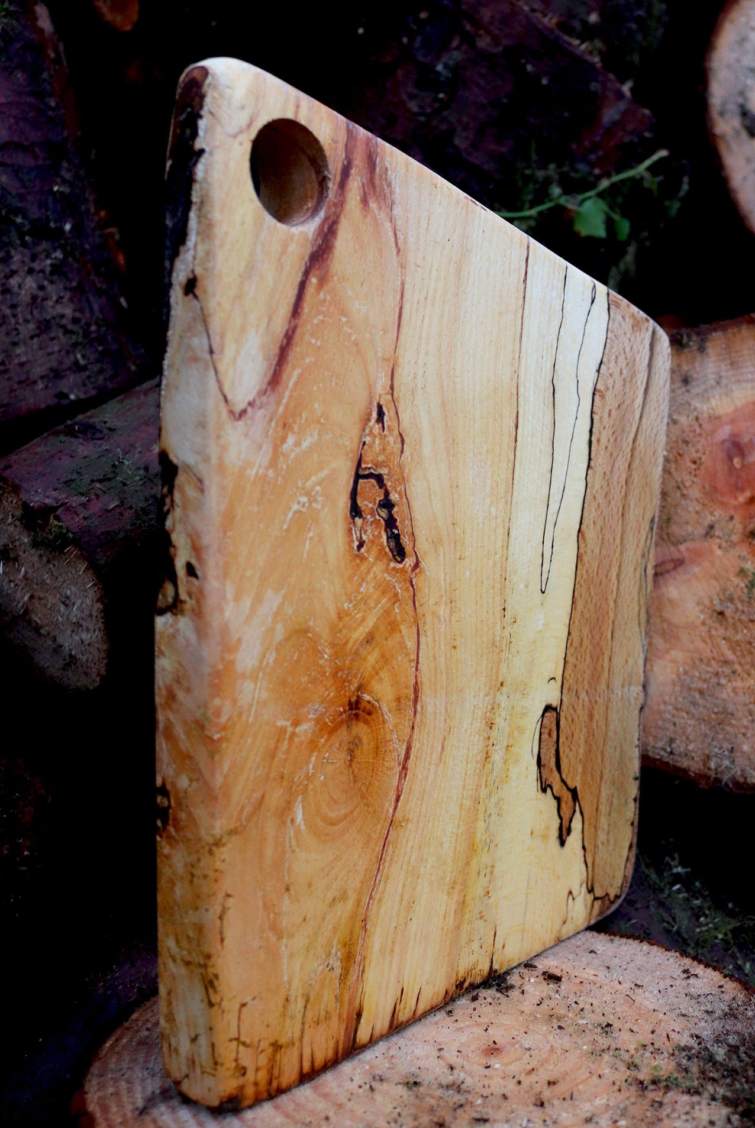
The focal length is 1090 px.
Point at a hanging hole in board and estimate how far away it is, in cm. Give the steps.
Position in the image: (289, 170)
Opposite edges: (278, 118), (299, 222)
Size in pixels = √((299 - 278)² + (222 - 118)²) = 106 px
Physical size ≈ 3.2 cm
Depth = focal length × physical size / size in pixels = 1090 × 3.2 / 106 = 32.9 cm
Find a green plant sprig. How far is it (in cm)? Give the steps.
Position in the image: (587, 194)
Opposite edges: (501, 217), (666, 156)
Size in pixels = √((666 - 501)² + (217 - 156)²) = 176 px
Physical size ≈ 9.3 cm
Depth = focal length × physical size / size in pixels = 1090 × 9.3 / 176 = 57.6 cm
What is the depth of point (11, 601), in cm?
44.1
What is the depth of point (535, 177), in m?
0.568
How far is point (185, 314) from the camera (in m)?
0.299
